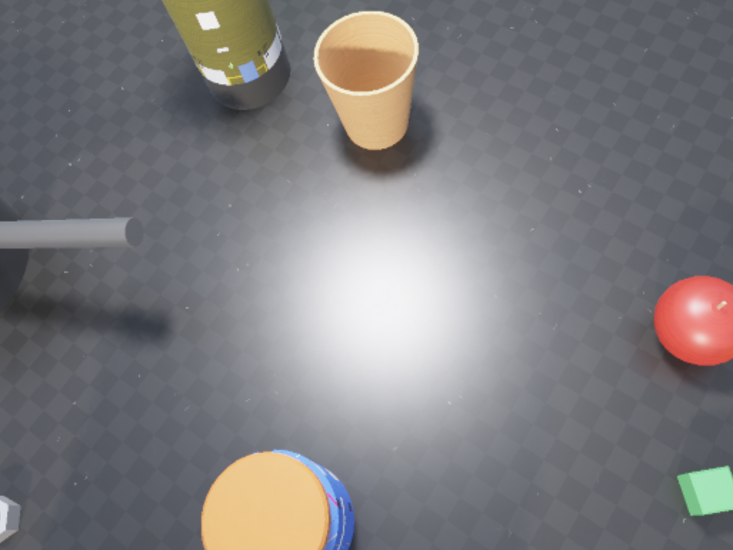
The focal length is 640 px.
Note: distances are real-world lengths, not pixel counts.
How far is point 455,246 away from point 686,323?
0.193 m

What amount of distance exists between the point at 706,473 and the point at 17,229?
54.4cm

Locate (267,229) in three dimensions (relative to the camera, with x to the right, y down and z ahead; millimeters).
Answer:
(-92, -43, 597)

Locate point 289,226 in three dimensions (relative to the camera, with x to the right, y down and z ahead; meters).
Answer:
(-0.072, -0.045, 0.596)

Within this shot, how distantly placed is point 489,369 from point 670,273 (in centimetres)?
17.3

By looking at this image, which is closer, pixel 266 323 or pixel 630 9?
pixel 266 323

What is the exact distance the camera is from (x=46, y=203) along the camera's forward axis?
635 millimetres

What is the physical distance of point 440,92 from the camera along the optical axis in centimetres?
63.2

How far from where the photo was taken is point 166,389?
0.551 meters

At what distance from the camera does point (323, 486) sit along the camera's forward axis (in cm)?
41.7

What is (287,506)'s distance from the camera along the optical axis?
0.403 meters

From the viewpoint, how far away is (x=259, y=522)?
0.402 metres

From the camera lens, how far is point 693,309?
46.8cm

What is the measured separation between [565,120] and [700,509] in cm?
34.7

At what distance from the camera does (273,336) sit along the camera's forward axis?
1.830ft
